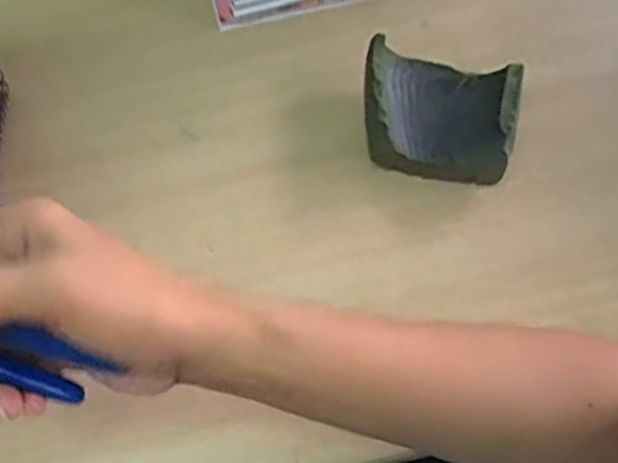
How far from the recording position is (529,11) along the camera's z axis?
0.517m

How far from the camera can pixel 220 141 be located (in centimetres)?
45.5

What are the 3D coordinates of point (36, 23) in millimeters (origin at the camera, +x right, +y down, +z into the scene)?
(-195, -143, 509)

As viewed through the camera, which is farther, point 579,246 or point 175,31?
point 175,31

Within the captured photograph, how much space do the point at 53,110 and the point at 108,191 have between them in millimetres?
73

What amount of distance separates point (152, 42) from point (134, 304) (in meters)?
0.302

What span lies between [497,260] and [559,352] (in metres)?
0.121

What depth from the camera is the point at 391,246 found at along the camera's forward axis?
0.430m

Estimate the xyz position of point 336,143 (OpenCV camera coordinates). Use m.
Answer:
(0.015, -0.051, 0.450)

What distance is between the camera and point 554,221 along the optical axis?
0.447 m

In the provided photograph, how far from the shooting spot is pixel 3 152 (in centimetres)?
43.6

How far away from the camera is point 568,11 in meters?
0.522

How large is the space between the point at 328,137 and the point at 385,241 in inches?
3.00

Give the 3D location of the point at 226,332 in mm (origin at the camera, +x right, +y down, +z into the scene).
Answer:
(-31, 37, 251)

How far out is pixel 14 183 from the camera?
1.395ft

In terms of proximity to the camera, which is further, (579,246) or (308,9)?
(308,9)

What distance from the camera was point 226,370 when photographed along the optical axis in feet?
0.859

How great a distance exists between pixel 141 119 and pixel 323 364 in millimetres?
253

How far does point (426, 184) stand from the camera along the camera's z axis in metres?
0.447

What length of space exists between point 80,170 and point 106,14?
0.132 meters
